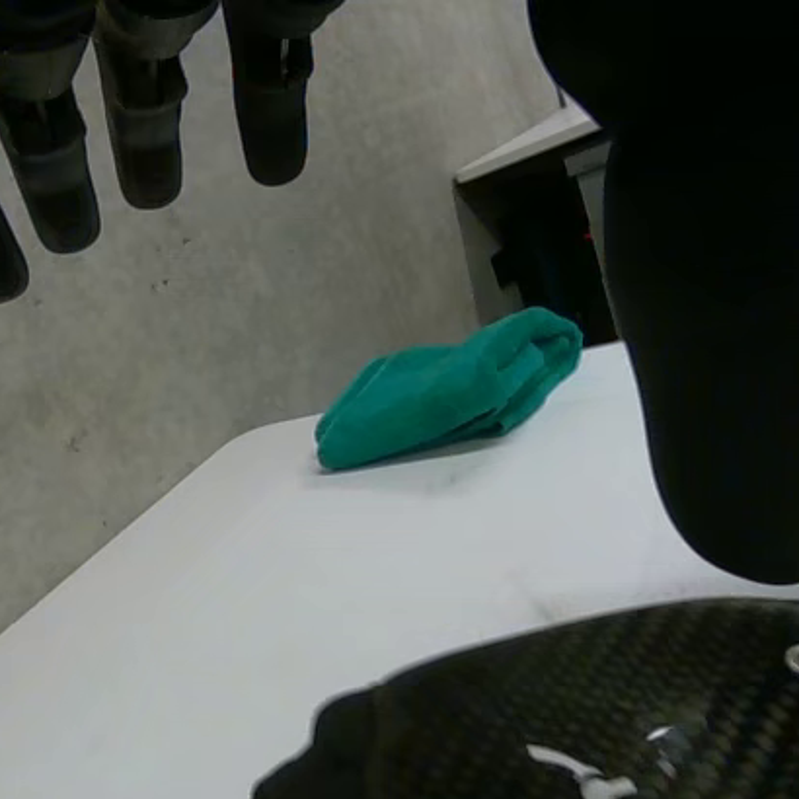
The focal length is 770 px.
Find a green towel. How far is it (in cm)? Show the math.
Pixel: (421, 398)
Opposite edges: (316, 437), (578, 350)
Span in pixels = sqrt((578 - 316)^2 + (437 - 350)^2) = 276 px
Physical span ≈ 24.1 cm
Depth = focal length * physical span / span in pixels = 770 * 24.1 / 276 = 67.2 cm
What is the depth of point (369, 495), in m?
0.616
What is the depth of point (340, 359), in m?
1.208
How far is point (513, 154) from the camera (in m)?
1.613
